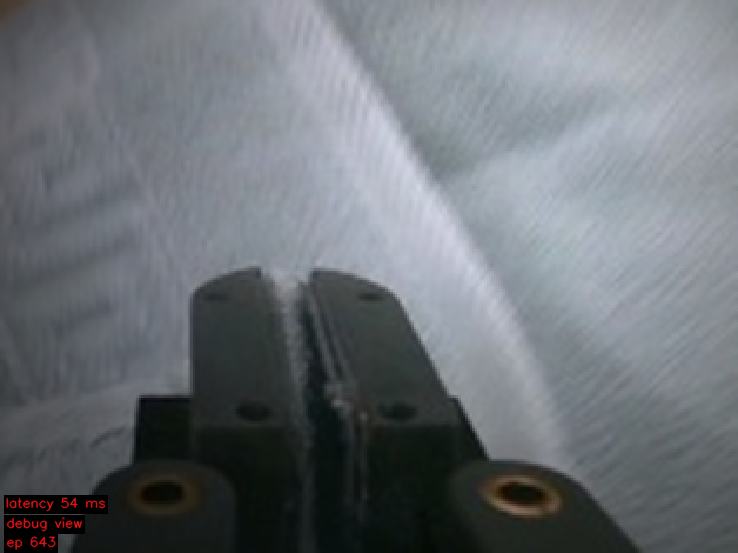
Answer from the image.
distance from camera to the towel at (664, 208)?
8.6 inches
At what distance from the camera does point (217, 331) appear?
3.9 inches
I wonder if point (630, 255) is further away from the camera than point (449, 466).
yes
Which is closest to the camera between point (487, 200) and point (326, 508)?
point (326, 508)
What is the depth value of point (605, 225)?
8.6 inches
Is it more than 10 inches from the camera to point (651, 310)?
no
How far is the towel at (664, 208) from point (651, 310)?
1.1 inches
